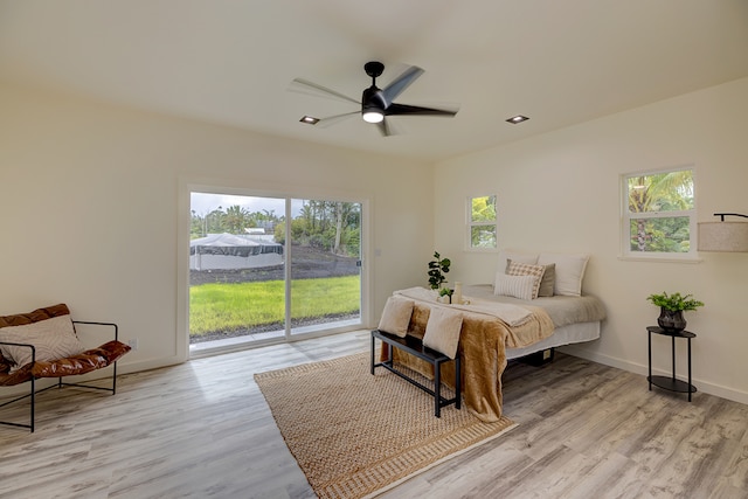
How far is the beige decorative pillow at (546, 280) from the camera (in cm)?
368.1
